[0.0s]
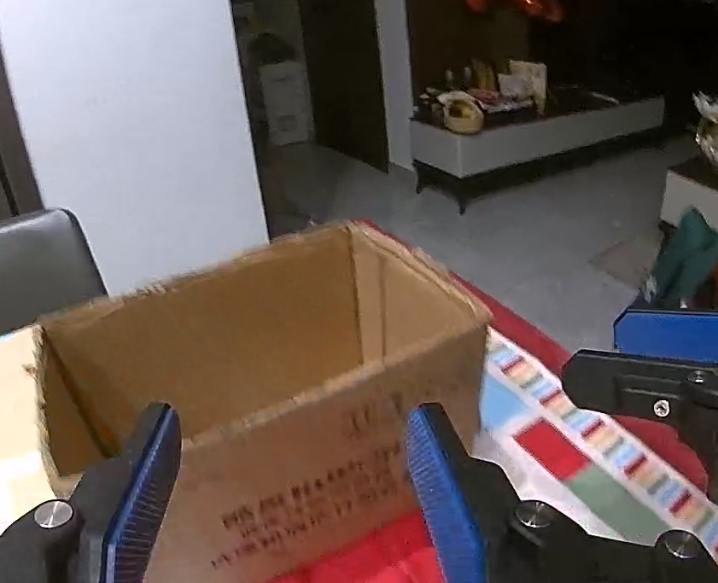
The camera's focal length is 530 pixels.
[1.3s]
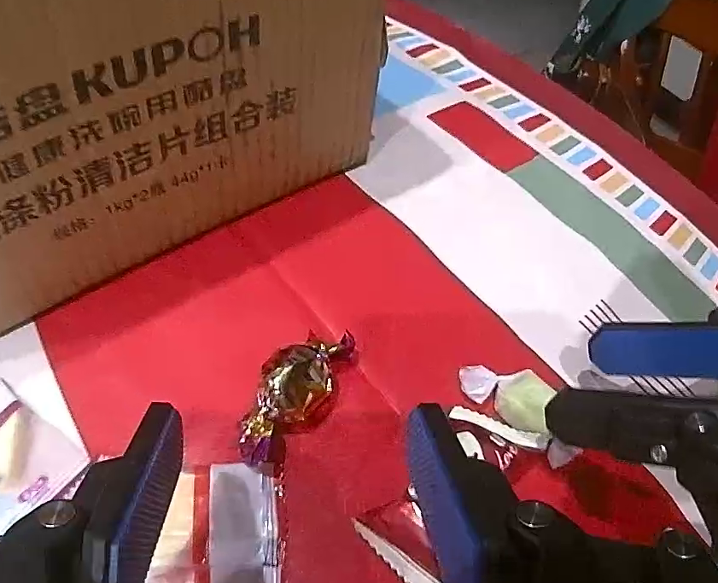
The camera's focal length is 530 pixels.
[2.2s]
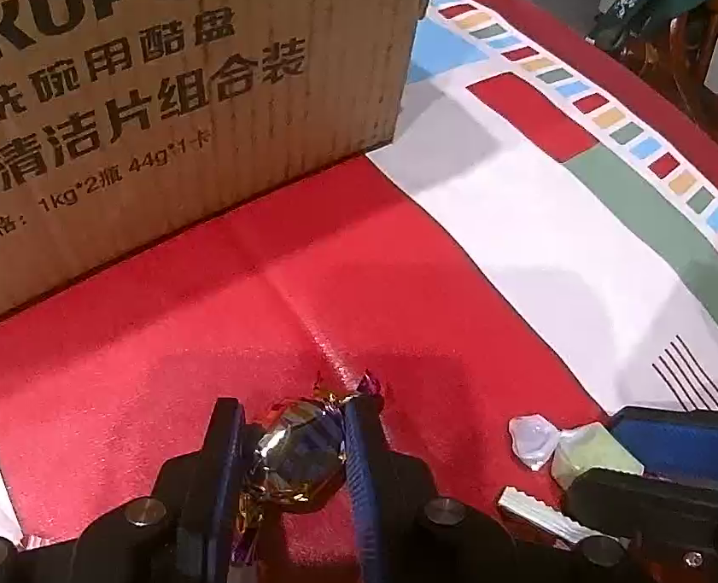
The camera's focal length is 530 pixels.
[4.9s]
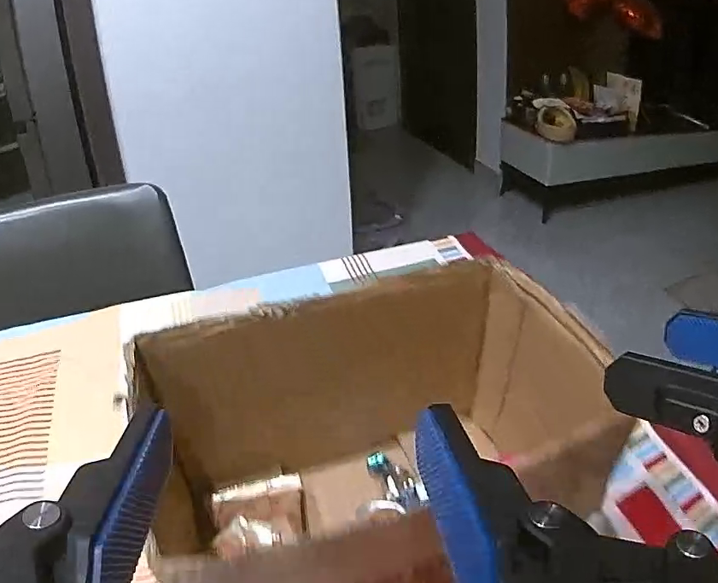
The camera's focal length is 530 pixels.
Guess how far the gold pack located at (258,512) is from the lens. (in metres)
0.32 metres
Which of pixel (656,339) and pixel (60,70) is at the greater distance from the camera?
pixel (656,339)
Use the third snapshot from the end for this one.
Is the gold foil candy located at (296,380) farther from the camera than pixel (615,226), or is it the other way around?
pixel (615,226)
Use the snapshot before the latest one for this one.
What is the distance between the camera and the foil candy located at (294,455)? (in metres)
0.11 metres
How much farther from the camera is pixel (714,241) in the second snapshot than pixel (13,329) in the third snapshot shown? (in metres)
0.11 metres
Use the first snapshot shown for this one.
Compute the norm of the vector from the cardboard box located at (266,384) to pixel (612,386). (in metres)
0.30 metres
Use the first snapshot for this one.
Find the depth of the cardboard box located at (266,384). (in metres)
0.40 metres
